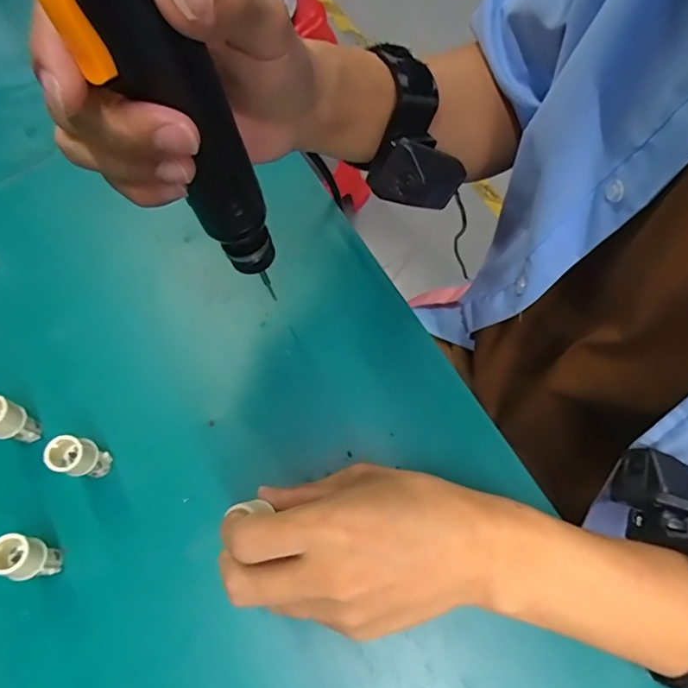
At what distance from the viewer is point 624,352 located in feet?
0.937

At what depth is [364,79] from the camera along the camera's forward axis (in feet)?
0.889

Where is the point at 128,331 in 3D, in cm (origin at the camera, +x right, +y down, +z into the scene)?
(-14.7, -0.8, 35.7)

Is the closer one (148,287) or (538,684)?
(538,684)

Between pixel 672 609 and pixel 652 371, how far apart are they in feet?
0.398

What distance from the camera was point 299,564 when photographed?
0.207 m

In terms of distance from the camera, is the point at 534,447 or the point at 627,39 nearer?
the point at 627,39

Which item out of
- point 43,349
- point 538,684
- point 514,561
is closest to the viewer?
point 514,561

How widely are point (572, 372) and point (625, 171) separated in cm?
12.4

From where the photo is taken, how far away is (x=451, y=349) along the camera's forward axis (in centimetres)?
50.0

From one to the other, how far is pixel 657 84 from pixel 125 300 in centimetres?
32.8

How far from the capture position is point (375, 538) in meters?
0.205

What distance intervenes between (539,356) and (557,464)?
0.081 meters

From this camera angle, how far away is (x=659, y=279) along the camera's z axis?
0.251 m

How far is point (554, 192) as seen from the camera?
286 mm

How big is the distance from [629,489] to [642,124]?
175 mm

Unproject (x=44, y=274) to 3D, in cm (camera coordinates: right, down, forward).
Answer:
(-20.9, -4.8, 37.0)

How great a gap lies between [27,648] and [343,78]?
0.334 meters

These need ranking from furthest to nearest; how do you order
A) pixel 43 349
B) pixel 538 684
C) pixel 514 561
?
pixel 43 349, pixel 538 684, pixel 514 561

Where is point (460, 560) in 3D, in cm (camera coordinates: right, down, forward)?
(5.1, 9.4, 21.5)

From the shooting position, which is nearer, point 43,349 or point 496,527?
point 496,527

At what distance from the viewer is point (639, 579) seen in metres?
0.209

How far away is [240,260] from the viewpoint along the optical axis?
27.1 centimetres
